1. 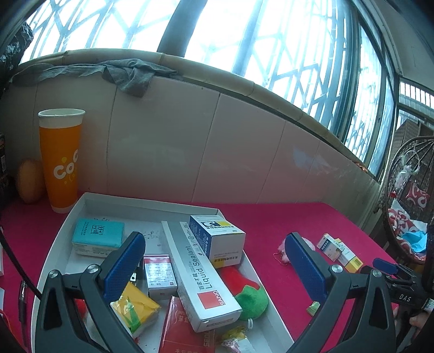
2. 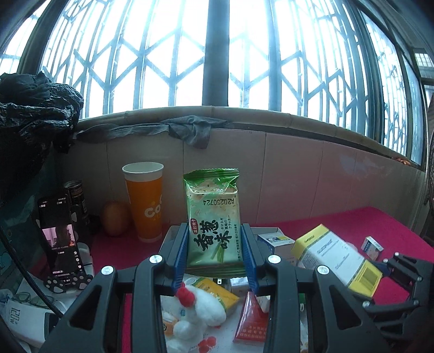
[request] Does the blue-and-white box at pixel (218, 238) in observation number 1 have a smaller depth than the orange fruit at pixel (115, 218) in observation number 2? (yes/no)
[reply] yes
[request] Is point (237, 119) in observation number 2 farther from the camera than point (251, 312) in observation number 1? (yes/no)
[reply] yes
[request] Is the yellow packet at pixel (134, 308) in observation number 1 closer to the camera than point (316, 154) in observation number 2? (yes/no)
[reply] yes
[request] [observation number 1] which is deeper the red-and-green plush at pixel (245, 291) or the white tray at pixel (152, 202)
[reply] white tray
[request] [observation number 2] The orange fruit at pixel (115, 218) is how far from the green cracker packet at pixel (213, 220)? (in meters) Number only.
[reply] 0.301
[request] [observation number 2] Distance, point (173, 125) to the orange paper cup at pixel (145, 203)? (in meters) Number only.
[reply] 0.182
